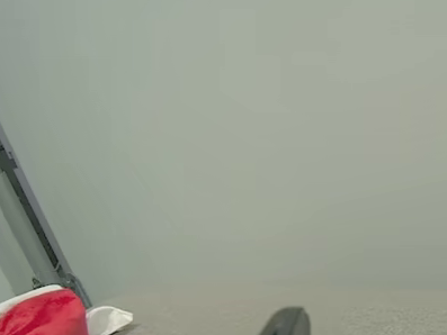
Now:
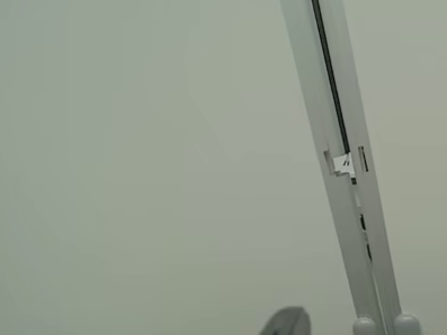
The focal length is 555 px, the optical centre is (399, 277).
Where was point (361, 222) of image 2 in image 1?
out of view
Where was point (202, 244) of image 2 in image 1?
[353, 173]
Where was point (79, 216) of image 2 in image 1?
[233, 138]
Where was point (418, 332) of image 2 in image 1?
out of view
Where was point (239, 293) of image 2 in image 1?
[387, 228]
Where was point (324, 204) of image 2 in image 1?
out of view
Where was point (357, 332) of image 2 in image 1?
out of view
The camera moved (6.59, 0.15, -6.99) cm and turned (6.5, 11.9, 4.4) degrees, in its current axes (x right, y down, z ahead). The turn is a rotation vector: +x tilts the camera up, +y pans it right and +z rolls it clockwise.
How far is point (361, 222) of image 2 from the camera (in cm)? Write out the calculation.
Same point in image 1: out of view, so can't triangulate
Estimated depth ≈ 82.7 cm
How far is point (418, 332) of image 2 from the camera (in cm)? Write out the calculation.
Same point in image 1: out of view, so can't triangulate
Estimated depth ≈ 87.5 cm
